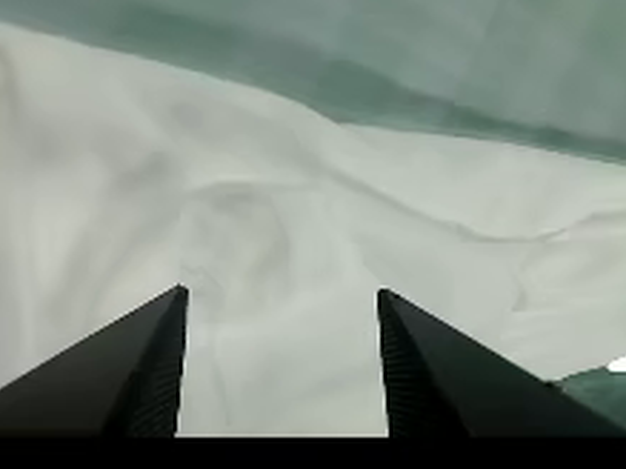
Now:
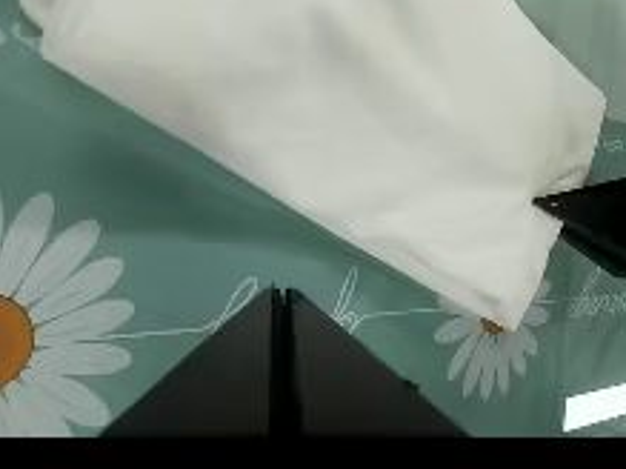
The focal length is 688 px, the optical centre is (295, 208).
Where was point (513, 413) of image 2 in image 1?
out of view
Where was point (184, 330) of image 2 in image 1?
out of view
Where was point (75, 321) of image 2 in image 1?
out of view
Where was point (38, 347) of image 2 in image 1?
out of view
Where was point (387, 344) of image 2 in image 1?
out of view
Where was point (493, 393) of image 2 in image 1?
out of view
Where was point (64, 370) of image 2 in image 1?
out of view
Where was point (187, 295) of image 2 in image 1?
out of view
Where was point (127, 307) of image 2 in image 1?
out of view
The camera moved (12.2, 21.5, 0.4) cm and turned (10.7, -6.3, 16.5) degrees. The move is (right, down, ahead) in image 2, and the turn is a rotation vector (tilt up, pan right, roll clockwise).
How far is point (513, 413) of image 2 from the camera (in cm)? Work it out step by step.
Match in image 1: out of view, so can't triangulate
Depth by eye ~ 45.3 cm
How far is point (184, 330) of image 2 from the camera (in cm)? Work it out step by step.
Match in image 1: out of view, so can't triangulate
Depth by eye ~ 30.2 cm
